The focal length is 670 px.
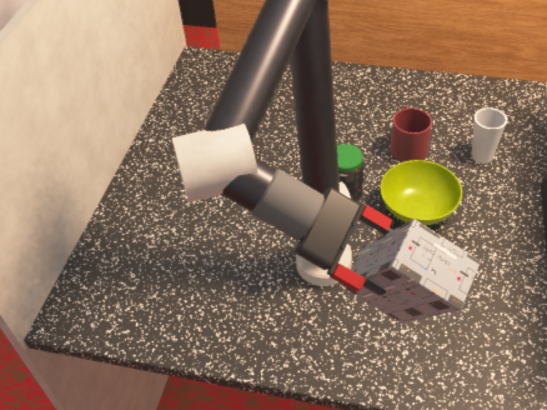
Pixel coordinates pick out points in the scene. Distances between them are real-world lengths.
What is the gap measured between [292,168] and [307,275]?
31.3 centimetres

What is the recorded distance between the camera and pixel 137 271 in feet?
4.401

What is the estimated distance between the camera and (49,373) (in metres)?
1.368

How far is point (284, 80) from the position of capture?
1.710m

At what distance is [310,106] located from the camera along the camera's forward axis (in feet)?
3.368

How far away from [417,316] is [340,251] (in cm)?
14.0

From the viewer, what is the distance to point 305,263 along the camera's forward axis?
4.218 feet

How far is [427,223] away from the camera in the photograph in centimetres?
131.8

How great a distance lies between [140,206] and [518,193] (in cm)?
81.0

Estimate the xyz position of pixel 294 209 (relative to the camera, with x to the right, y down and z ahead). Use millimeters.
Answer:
(25, 5, 816)

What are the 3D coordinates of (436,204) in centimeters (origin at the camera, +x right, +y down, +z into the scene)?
(34.2, -0.1, 140.0)

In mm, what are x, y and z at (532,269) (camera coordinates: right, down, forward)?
(499, 124, 1284)

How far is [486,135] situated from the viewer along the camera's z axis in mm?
1403

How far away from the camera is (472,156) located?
1.483 metres

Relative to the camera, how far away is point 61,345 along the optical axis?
124.3cm
